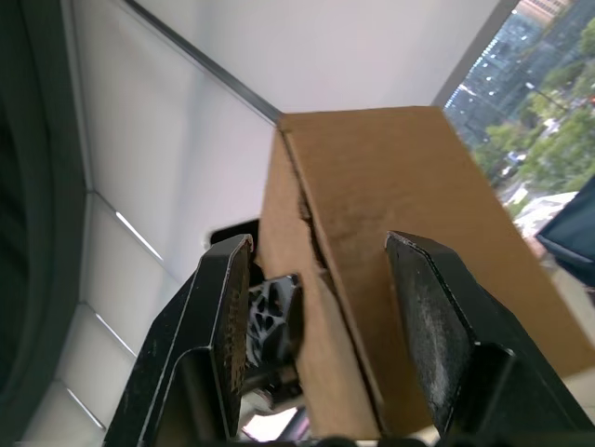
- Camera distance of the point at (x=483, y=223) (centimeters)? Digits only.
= 11.9
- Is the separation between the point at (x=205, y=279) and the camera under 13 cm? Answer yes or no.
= Yes
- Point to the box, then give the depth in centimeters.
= (x=390, y=177), 11.7 cm
